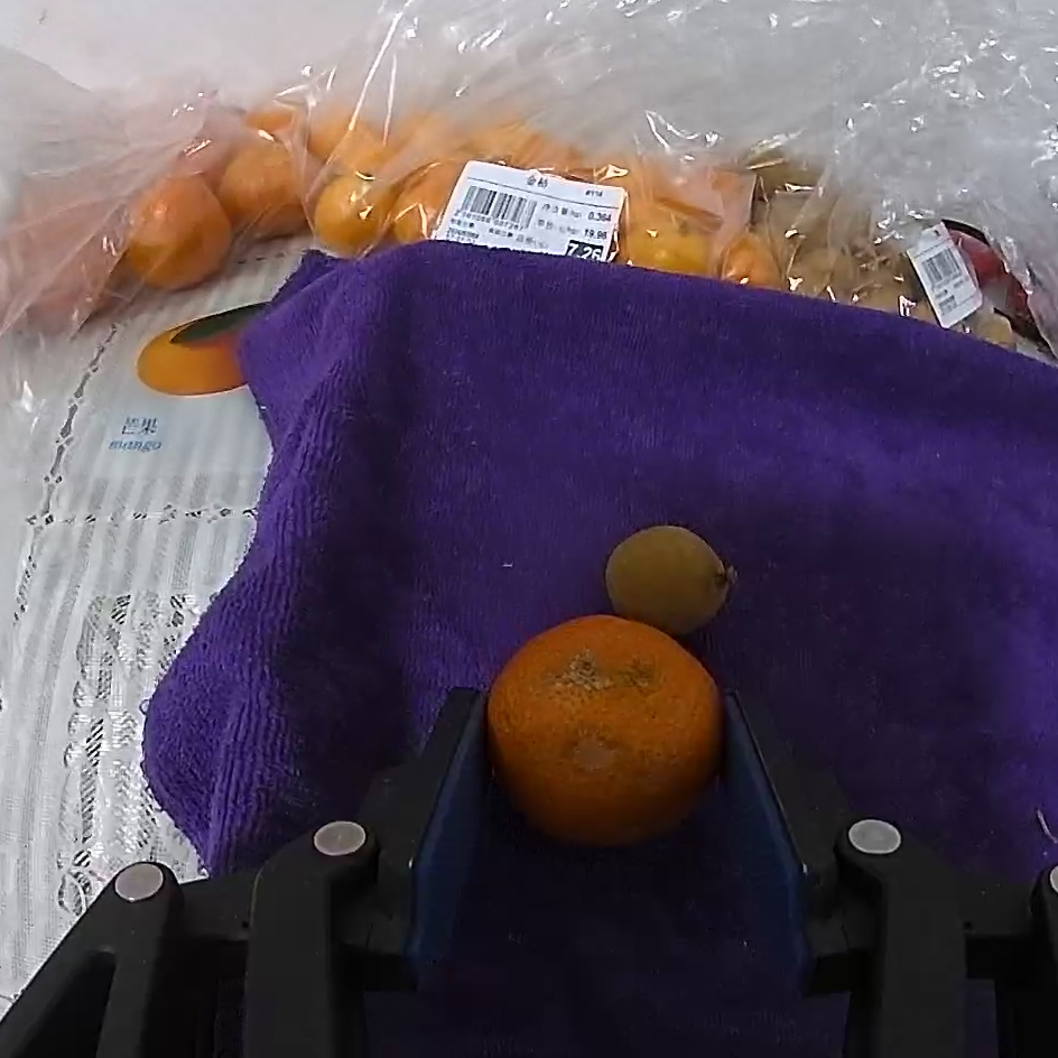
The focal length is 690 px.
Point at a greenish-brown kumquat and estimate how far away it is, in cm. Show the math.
Location: (666, 576)
Endpoints: (609, 556), (726, 599)
Apparent size = √((726 - 609)² + (599 - 556)²) = 125 px
True size ≈ 2.6 cm
Depth = focal length · true size / apparent size = 690 · 2.6 / 125 = 14.4 cm
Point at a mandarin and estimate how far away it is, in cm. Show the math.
Location: (604, 725)
Endpoints: (488, 730), (721, 730)
Apparent size = 721 - 488 = 233 px
True size ≈ 3.8 cm
Depth = focal length · true size / apparent size = 690 · 3.8 / 233 = 11.3 cm
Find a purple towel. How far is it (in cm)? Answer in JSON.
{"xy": [842, 470], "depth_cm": 19.3}
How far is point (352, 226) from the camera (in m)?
0.205
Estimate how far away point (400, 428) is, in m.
0.150
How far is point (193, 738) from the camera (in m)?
0.095
